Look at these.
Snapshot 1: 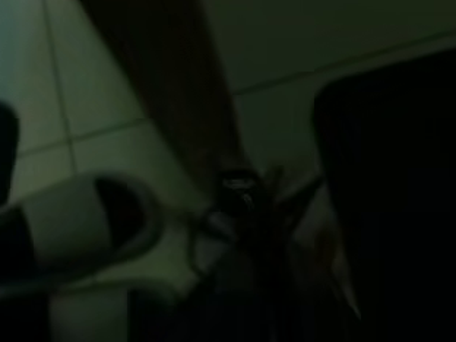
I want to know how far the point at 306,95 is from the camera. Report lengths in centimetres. 67.9 cm
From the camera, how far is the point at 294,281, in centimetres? 8.6 cm
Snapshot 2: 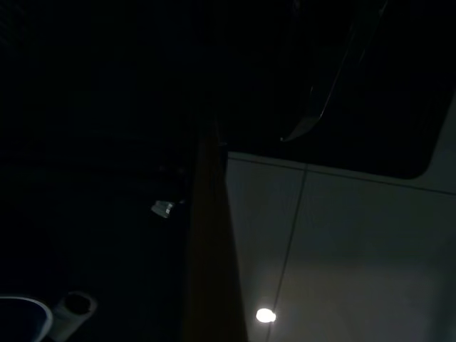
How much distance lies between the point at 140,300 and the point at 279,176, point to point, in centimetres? 49.8 cm
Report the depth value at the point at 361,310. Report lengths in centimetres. 79.4 cm
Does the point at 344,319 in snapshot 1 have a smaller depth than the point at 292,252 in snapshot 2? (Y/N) Y
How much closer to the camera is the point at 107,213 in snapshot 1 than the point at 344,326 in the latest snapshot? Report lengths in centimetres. 17.8 cm
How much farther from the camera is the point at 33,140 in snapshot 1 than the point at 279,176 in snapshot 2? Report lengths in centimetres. 10.5 cm
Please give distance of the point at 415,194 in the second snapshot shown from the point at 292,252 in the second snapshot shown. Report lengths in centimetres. 33.1 cm
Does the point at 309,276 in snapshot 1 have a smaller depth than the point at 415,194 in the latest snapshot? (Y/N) Y
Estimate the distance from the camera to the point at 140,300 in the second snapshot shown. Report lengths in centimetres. 75.8 cm
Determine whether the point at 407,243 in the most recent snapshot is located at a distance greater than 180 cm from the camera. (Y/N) N
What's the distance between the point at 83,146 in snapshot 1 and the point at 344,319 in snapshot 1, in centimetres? 72.8 cm
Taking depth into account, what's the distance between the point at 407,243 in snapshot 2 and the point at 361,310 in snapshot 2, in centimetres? 24.0 cm
